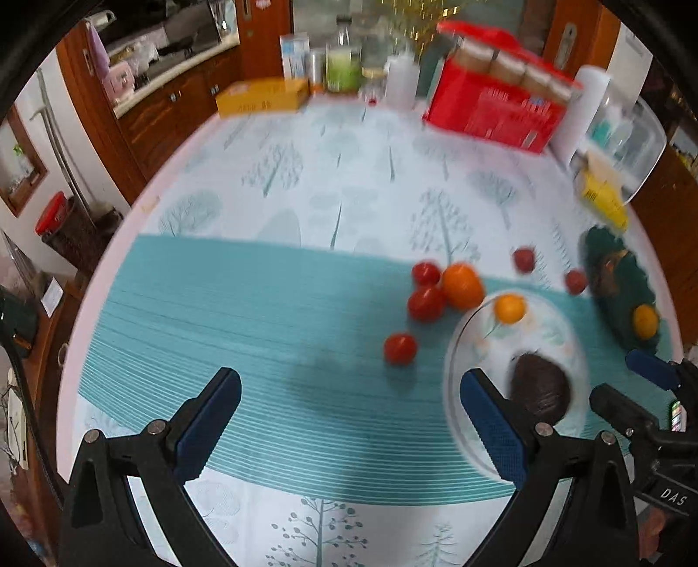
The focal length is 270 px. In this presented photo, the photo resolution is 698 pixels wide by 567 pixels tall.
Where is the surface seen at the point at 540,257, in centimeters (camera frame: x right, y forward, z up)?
(25.3, 28.3, 4.9)

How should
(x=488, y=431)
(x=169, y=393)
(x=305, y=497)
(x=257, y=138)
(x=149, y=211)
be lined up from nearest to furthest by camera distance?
(x=488, y=431) → (x=305, y=497) → (x=169, y=393) → (x=149, y=211) → (x=257, y=138)

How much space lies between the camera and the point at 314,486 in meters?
0.17

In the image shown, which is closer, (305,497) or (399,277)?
(305,497)

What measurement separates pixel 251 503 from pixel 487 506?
20.4cm

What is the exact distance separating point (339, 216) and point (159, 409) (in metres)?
0.28

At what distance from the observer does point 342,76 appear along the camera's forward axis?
0.41m

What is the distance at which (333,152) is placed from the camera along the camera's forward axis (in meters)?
0.35

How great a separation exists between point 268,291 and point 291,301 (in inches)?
1.01

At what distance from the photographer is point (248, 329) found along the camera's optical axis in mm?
230

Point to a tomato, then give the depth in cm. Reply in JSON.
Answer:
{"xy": [400, 348], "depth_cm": 20.5}

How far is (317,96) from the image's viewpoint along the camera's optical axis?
1.527 ft

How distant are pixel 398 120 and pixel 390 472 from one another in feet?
1.74

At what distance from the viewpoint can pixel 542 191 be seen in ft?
1.16

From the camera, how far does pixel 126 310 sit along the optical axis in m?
0.23

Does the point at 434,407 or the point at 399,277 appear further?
the point at 399,277

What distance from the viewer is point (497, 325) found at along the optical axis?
239 mm

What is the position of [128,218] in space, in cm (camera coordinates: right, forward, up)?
(-33.6, 29.6, 11.8)
